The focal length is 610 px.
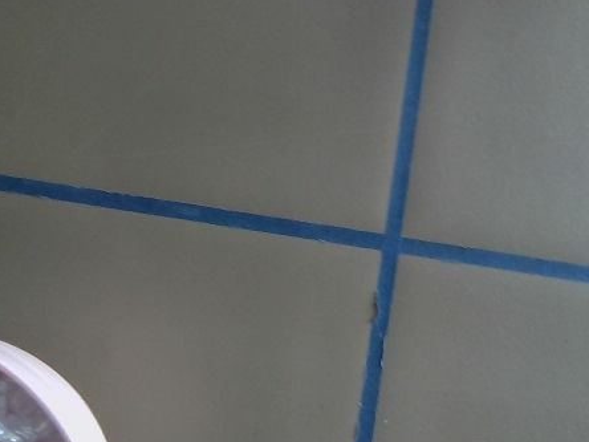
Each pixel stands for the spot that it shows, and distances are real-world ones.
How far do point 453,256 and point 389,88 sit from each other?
0.354 ft

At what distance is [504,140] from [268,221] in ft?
0.491

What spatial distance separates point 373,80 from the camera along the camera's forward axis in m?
0.365

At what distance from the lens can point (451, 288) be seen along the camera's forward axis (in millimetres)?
360

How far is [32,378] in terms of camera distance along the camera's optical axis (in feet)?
0.935

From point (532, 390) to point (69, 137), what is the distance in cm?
31.4

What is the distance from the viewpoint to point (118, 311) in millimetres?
375

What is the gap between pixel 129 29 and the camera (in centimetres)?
37.6

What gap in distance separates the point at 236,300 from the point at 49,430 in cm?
11.7

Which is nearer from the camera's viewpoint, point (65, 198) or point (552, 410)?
point (552, 410)

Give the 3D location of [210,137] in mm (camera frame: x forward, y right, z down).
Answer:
(372, -51, -50)

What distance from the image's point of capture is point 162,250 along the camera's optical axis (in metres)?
0.373

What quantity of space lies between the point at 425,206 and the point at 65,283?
0.219 m

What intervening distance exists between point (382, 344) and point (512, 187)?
0.121m

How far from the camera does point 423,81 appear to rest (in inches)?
14.27

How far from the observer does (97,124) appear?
1.236 feet

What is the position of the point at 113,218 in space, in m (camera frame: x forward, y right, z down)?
(0.376, -0.108, -0.002)

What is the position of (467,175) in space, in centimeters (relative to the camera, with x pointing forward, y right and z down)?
(36.0, 10.3, -2.7)

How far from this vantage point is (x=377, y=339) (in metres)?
0.363
